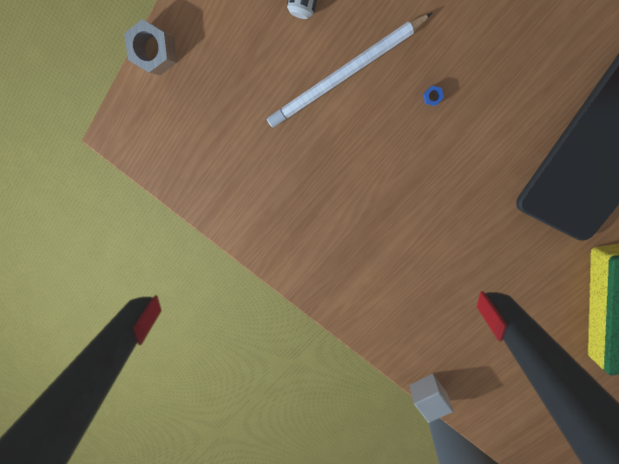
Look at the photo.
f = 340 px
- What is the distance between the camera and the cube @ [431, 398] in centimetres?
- 32.2 centimetres
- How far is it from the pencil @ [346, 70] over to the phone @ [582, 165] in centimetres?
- 19.7 centimetres
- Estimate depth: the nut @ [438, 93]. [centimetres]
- 26.5 centimetres
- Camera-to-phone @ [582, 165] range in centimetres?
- 26.6 centimetres
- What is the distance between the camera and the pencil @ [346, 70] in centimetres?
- 26.4 centimetres
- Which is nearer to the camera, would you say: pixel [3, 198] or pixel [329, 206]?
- Pixel [329, 206]
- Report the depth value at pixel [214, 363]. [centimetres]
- 116.3 centimetres
